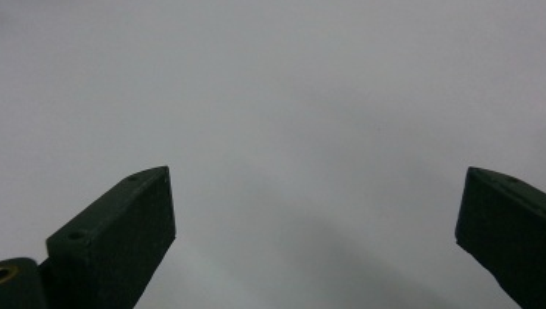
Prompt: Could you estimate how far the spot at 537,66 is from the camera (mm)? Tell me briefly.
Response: I'd say 200 mm.

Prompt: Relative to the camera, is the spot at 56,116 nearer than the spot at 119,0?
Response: yes

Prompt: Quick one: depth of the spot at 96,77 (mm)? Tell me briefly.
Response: It's roughly 217 mm from the lens.

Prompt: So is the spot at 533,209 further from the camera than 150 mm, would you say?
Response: no

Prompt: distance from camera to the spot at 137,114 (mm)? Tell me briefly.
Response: Looks like 196 mm.

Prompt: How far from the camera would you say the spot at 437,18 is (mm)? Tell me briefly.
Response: The depth is 234 mm.

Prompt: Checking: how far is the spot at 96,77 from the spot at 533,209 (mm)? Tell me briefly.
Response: Roughly 238 mm in a straight line.

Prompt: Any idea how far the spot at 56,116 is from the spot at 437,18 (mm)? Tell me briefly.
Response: Around 269 mm, point to point.

